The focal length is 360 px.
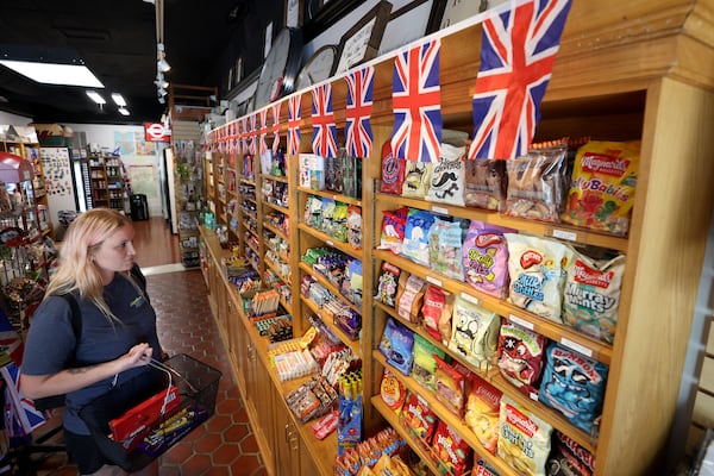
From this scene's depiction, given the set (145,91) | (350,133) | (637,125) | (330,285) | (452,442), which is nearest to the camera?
(637,125)

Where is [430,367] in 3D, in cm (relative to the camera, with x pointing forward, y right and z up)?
(150, 30, -53)

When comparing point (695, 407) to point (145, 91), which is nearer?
point (695, 407)

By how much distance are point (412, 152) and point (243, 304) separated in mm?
2727

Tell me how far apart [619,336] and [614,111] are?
2.08 ft

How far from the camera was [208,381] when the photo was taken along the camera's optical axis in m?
2.07

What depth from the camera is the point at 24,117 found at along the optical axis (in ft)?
35.5

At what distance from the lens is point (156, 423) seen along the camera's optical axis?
5.71 feet

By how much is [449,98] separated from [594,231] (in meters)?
0.56

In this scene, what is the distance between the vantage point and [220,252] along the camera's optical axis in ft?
17.6

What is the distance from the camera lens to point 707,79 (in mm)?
730

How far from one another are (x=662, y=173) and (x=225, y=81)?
25.4 feet

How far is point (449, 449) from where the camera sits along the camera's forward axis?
1.38 metres

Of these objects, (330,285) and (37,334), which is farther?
(330,285)

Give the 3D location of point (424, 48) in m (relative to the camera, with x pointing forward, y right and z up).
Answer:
(1.13, 0.21, 0.59)

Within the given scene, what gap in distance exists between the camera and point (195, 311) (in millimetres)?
5801

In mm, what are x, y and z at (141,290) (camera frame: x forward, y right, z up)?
(2084, -1243, -305)

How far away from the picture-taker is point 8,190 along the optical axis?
4.07 m

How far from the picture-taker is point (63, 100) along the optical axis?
10852mm

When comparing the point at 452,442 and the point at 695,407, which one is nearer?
the point at 695,407

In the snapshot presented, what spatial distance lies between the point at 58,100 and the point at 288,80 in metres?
11.7

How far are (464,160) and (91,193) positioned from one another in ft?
50.9

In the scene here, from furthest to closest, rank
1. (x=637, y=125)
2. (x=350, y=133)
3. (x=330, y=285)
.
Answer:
(x=330, y=285)
(x=350, y=133)
(x=637, y=125)
